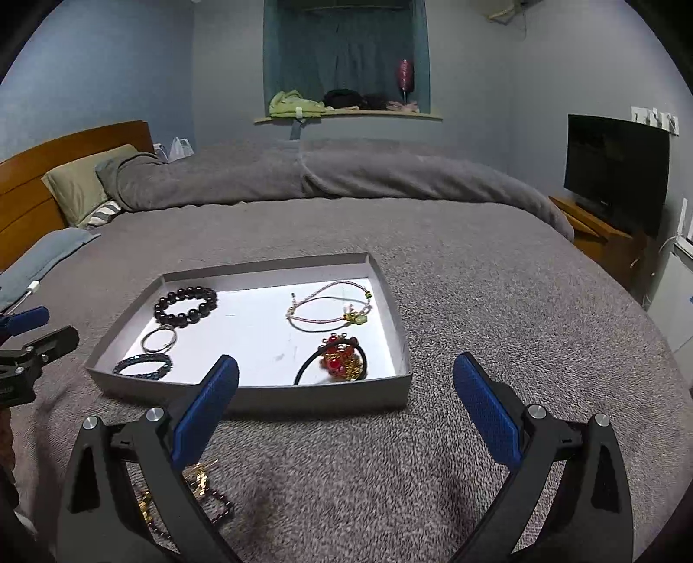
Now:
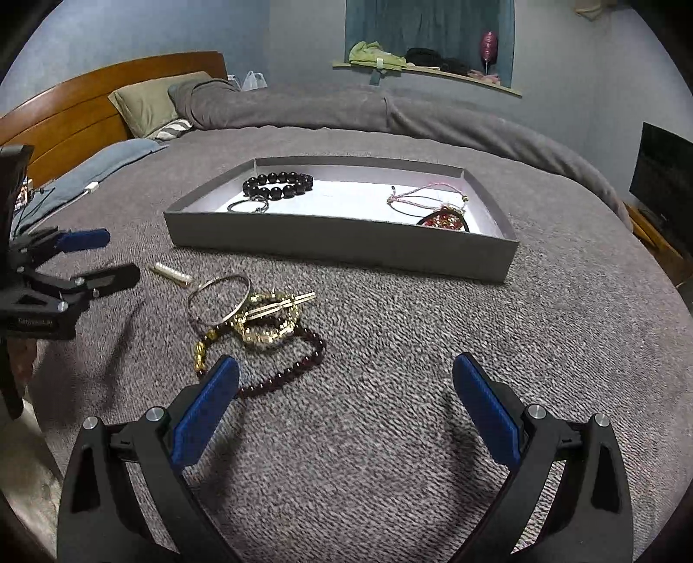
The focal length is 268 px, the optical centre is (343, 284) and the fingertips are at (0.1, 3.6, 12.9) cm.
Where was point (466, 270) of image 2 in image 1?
[362, 405]
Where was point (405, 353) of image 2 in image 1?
[301, 505]
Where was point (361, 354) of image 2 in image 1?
[263, 509]
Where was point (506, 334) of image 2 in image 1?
[401, 474]
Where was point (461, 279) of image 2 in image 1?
[356, 415]
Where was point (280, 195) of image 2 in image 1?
[186, 320]
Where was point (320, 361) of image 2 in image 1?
[232, 516]
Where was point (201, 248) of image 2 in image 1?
[124, 399]
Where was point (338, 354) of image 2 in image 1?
[244, 510]
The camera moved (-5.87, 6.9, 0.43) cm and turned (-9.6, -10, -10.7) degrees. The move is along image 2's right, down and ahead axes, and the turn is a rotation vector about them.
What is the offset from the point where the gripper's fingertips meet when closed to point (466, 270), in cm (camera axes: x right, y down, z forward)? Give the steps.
Match in image 1: (362, 405)
Lens distortion: too large to triangulate
Depth ≈ 17.5 cm
Right of the camera ≈ 8.7 cm
Down from the camera ≈ -0.9 cm
From the fingertips = (right, down, depth) − fingertips = (8.7, -0.9, 17.5) − (0.1, 3.6, 12.9) = (8.6, -4.5, 4.6) cm
Between the fingers? no
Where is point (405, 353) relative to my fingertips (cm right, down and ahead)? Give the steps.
Match in image 1: (301, 505)
Lens distortion: too large to triangulate
Depth ≈ 13.8 cm
Right of the camera ≈ 3.4 cm
Down from the camera ≈ 3.7 cm
From the fingertips = (right, down, depth) − fingertips = (3.4, 3.7, 13.8) − (0.1, 3.6, 12.9) = (3.3, 0.1, 0.9) cm
Between the fingers? maybe
